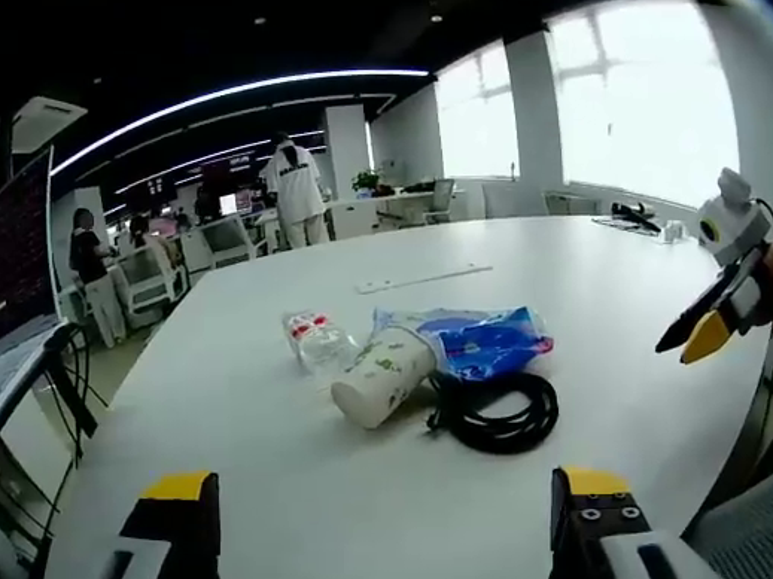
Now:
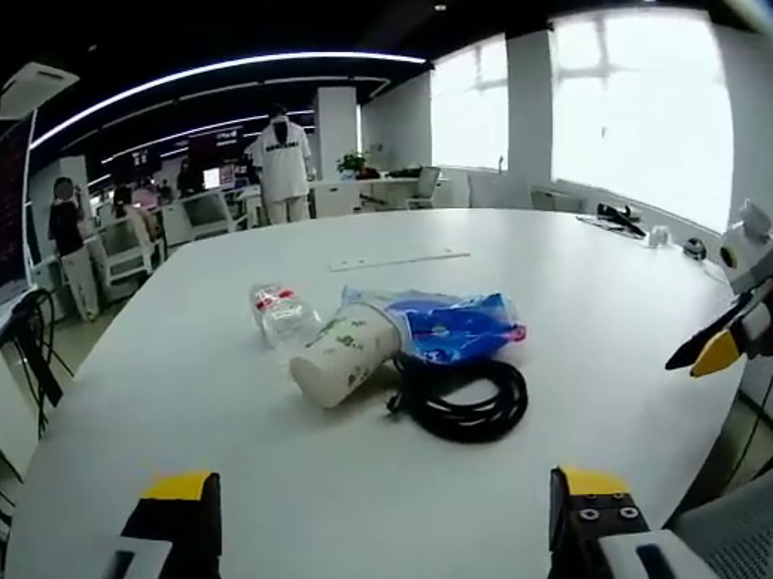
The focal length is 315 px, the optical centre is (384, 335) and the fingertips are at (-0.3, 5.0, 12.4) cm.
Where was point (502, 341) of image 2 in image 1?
[531, 354]
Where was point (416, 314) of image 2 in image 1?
[448, 334]
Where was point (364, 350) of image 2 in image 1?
[402, 372]
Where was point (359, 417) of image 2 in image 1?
[400, 436]
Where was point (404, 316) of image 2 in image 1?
[437, 336]
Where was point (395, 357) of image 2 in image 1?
[431, 376]
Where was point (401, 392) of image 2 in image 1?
[439, 409]
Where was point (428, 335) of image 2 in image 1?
[461, 353]
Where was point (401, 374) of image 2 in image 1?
[437, 392]
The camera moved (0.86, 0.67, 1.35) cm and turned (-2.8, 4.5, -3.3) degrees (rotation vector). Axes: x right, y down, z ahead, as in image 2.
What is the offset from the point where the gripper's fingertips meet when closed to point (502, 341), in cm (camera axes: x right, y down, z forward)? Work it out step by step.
Match in image 1: (531, 354)
Lens distortion: small
With the camera's turn undone = (531, 354) rotated by (2.8, -4.5, 3.3) degrees = (501, 346)
Disparity in y = 346 - 341 = 5 px, too small to triangulate
Estimated depth ≈ 29.4 cm
Right of the camera ≈ 11.6 cm
Down from the camera ≈ 0.6 cm
From the fingertips = (right, down, depth) - fingertips = (11.6, 0.6, 29.4) - (-0.3, 5.0, 12.4) = (11.9, -4.4, 17.0) cm
Would closing now pinch that exact spot? no
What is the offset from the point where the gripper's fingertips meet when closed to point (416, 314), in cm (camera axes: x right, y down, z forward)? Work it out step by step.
Match in image 1: (448, 334)
Lens distortion: small
With the camera's turn undone = (448, 334) rotated by (2.8, -4.5, 3.3) degrees = (423, 322)
Disparity in y = 322 - 314 = 8 px, too small to triangulate
Estimated depth ≈ 29.9 cm
Right of the camera = (x - centre x) · depth / focal length = (416 - 384) · 29.9 / 315 = 3.0 cm
Down from the camera = (y - centre y) · depth / focal length = (314 - 335) · 29.9 / 315 = -2.0 cm
From the fingertips = (right, down, depth) - fingertips = (3.0, -2.0, 29.9) - (-0.3, 5.0, 12.4) = (3.3, -7.0, 17.5) cm
Would closing now pinch that exact spot? no
